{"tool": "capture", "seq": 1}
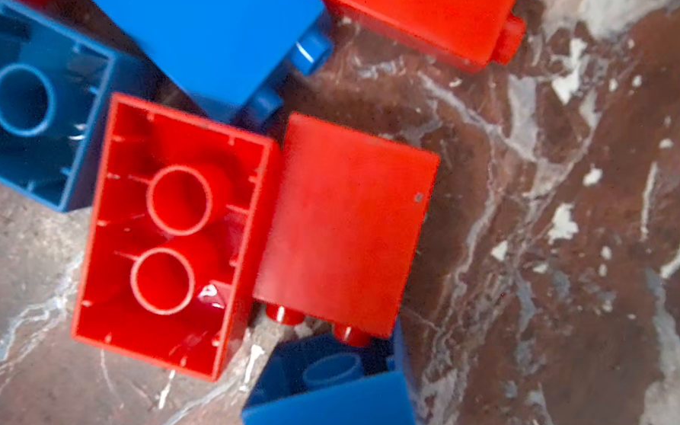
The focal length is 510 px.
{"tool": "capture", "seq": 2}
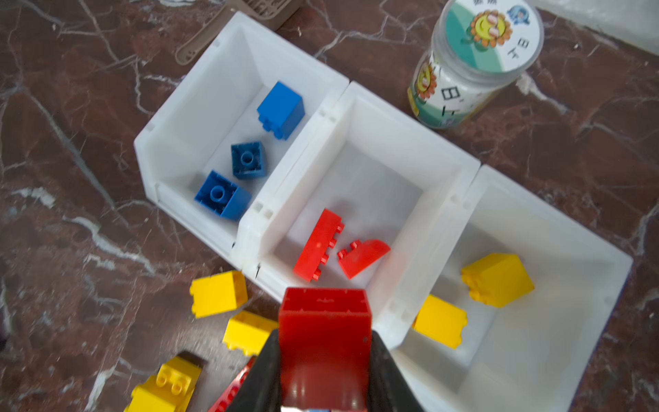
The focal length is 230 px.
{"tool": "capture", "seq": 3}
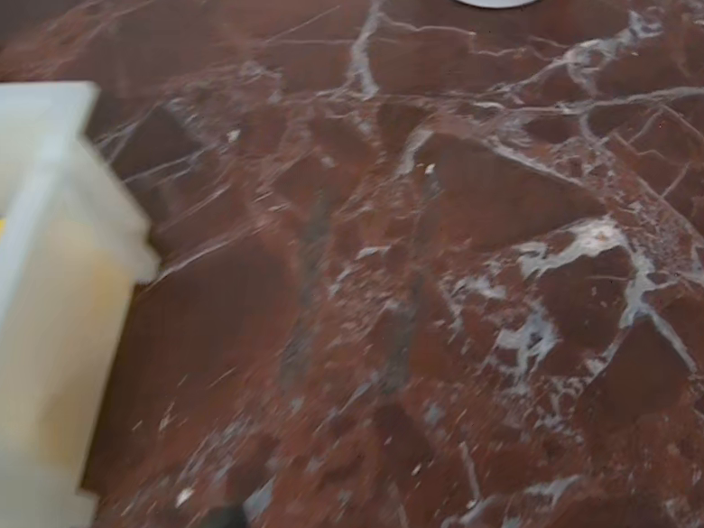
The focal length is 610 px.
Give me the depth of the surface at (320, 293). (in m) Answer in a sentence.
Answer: The z-distance from the camera to the surface at (320, 293) is 0.281 meters.
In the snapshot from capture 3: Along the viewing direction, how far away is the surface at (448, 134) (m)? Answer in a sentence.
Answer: The z-distance from the camera to the surface at (448, 134) is 0.307 meters.
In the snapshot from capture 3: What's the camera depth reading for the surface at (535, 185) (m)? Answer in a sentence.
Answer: By my estimate, the surface at (535, 185) is 0.284 meters from the camera.
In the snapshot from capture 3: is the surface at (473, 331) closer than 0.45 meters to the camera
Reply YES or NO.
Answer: YES
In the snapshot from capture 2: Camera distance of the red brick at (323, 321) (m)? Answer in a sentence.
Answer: The distance from the camera to the red brick at (323, 321) comes out to 0.079 meters.
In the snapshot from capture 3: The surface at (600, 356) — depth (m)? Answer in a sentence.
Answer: The range from the camera to the surface at (600, 356) is 0.242 meters.
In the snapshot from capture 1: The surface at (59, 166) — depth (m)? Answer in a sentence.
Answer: The camera sees the surface at (59, 166) at a depth of 0.116 meters.
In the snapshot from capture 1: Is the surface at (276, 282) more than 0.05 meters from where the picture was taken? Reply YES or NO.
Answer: YES
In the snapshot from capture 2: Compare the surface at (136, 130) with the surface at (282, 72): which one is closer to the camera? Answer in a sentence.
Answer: Between the surface at (136, 130) and the surface at (282, 72), the one closer to the camera is the surface at (282, 72).
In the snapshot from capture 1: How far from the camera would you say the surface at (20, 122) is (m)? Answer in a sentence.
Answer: By my estimate, the surface at (20, 122) is 0.107 meters from the camera.
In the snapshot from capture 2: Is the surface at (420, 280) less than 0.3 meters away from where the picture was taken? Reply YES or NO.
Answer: YES
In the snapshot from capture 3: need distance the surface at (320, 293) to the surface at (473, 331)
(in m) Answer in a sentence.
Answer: In the real scene, the surface at (320, 293) and the surface at (473, 331) are separated by 0.069 meters, point to point.
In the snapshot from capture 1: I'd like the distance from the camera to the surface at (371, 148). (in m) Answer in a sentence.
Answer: Measured from the camera, the surface at (371, 148) is 0.106 meters away.
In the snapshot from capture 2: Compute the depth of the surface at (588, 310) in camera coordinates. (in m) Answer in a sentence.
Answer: From the lens, the surface at (588, 310) is about 0.164 meters away.
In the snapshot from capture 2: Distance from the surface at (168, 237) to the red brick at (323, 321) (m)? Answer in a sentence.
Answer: As the crow flies, the red brick at (323, 321) to the surface at (168, 237) is 0.247 meters.
